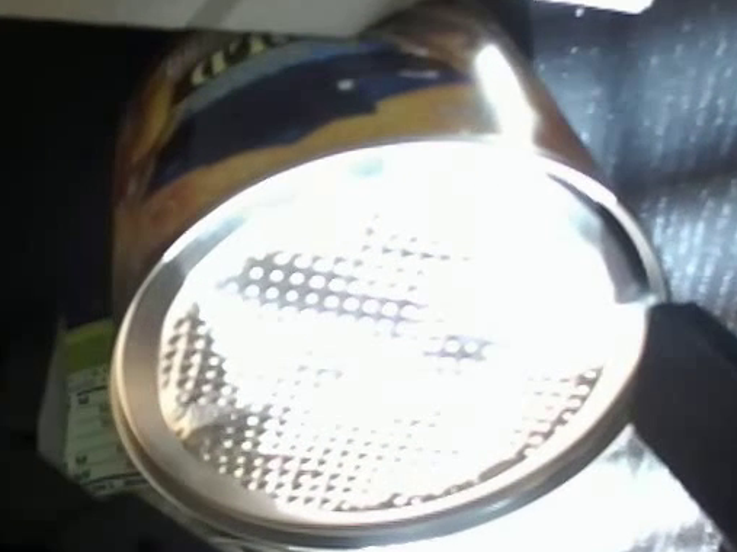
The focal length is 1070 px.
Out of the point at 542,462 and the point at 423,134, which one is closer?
the point at 423,134

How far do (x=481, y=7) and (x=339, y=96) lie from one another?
57 mm

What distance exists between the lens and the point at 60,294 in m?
0.227

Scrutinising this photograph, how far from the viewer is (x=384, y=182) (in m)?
0.144

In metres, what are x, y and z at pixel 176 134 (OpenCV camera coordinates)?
(-0.029, -0.022, 0.162)

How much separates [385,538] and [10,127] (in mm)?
102

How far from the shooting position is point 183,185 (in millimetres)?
151

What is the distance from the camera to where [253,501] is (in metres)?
0.176

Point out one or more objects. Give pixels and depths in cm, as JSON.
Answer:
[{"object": "shiny silver lid", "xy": [384, 353], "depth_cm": 16.2}]

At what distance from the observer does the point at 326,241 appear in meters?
0.148

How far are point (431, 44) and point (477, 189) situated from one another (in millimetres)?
34

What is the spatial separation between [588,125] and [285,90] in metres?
0.088

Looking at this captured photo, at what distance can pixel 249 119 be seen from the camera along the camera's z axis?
0.503ft

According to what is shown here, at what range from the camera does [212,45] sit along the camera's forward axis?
177 mm

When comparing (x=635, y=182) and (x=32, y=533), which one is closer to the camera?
(x=32, y=533)

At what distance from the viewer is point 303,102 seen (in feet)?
0.499

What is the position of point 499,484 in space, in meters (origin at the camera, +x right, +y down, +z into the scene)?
(0.020, 0.033, 0.181)

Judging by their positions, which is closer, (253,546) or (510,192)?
(510,192)
